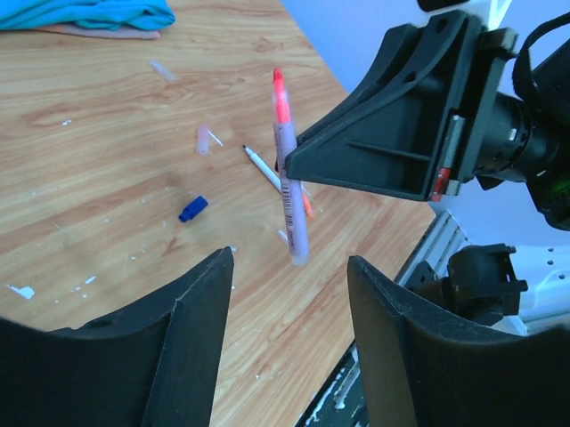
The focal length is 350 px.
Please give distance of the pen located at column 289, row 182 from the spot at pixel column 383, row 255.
It's about 38.0 centimeters.
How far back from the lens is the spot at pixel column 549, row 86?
20.8 centimeters from the camera.
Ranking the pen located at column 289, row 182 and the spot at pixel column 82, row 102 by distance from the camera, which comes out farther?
The spot at pixel column 82, row 102 is farther.
